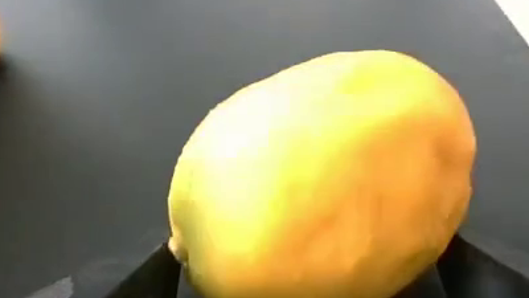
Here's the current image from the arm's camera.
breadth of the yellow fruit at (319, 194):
7 cm
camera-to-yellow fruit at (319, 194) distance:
8 cm
